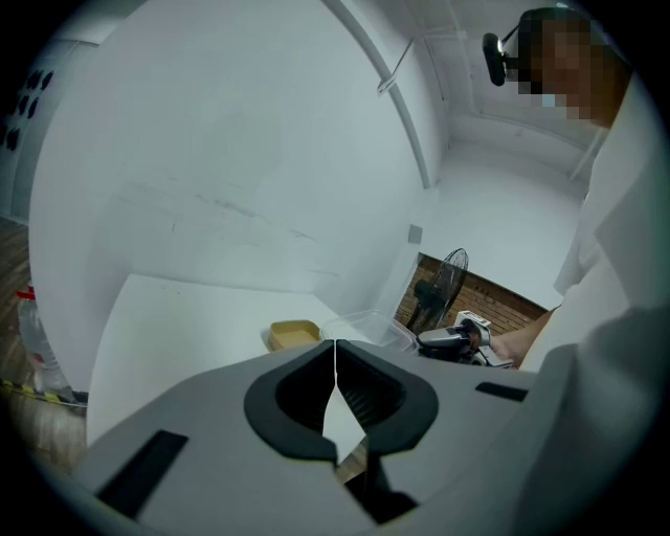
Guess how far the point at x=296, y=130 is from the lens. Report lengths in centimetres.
46.5 cm
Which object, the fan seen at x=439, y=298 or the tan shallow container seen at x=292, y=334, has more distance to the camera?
the fan
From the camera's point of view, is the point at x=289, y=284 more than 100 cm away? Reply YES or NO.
NO
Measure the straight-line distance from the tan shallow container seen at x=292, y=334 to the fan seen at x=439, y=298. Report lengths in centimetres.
102.5 cm
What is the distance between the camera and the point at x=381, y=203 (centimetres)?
103.6 cm
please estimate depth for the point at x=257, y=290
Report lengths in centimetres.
61.6 cm
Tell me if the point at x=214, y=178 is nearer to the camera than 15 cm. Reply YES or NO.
NO
